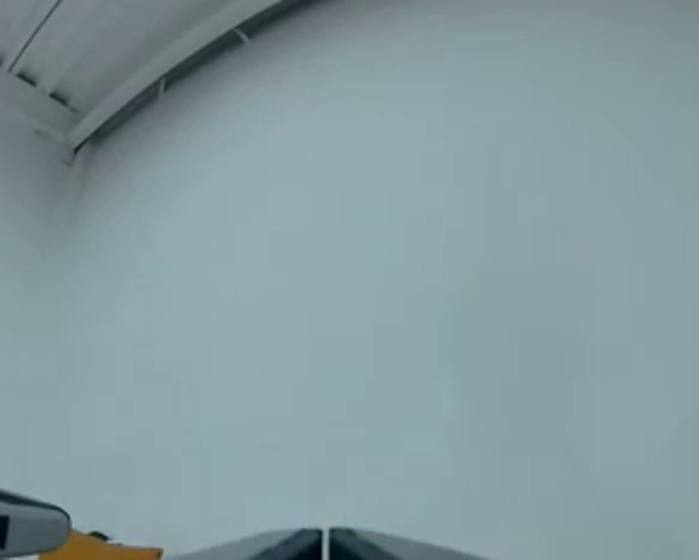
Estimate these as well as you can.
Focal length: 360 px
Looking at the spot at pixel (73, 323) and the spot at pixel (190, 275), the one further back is the spot at pixel (73, 323).
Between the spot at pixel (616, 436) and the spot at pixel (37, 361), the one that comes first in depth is the spot at pixel (616, 436).
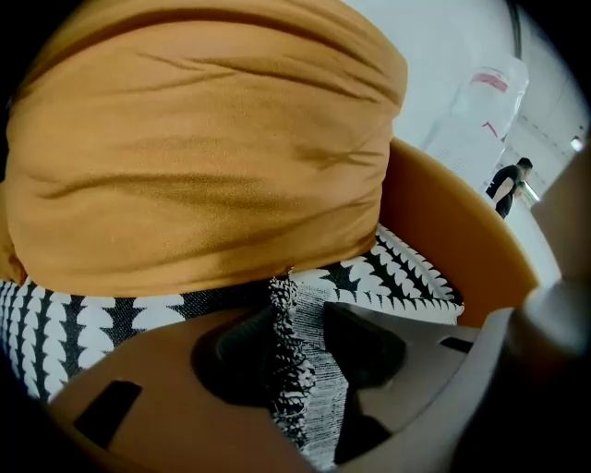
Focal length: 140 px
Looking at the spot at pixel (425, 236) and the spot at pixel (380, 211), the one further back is the spot at pixel (380, 211).
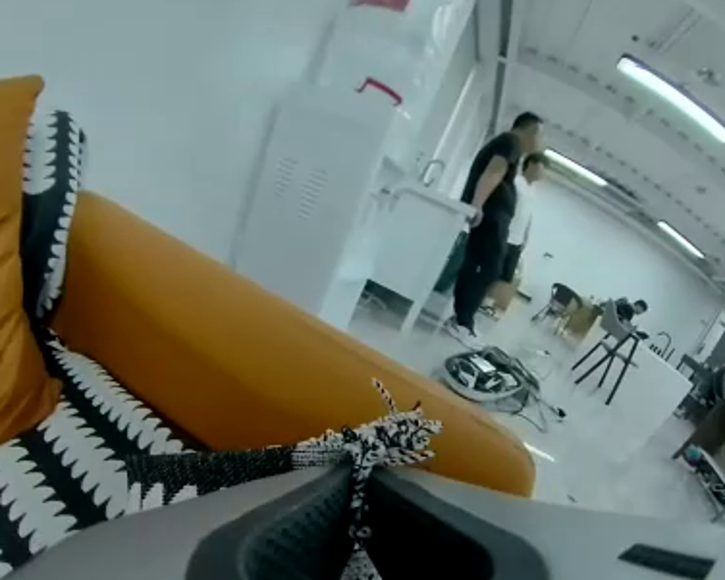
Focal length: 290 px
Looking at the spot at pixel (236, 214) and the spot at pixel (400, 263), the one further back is the spot at pixel (400, 263).
